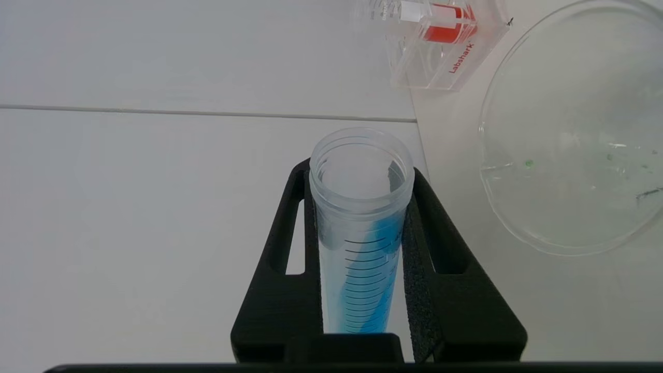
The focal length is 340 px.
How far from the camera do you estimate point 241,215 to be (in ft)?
1.184

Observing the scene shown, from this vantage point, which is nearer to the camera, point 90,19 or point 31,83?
point 31,83

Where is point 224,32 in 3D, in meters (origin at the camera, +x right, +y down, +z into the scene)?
(-0.138, -0.201, 0.441)

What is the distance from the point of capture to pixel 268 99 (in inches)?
16.43

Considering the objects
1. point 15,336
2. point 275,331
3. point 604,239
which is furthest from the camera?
point 15,336

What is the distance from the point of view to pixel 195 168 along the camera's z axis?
0.370 m

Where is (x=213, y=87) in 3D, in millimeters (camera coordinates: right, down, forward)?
(-141, -118, 409)

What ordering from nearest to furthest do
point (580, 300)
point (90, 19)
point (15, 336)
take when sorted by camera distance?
point (580, 300)
point (15, 336)
point (90, 19)

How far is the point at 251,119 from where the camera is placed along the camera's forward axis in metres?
0.404

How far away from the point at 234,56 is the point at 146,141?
15.6 cm

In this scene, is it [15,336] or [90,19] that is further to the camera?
[90,19]

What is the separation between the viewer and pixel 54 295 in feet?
0.994

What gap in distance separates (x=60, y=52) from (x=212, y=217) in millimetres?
271

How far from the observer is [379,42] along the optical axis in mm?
492

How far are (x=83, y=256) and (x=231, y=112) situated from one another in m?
0.213

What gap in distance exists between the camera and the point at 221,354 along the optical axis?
0.308m

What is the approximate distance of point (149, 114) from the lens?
1.248 feet

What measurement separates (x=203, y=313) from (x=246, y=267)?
0.190 feet

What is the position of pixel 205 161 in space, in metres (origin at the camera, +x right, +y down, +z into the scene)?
(-0.138, -0.025, 0.375)

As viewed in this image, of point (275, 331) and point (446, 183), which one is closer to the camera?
point (275, 331)

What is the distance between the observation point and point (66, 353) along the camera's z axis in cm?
28.9

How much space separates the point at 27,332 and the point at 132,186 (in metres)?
0.152

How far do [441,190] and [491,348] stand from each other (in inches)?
14.13
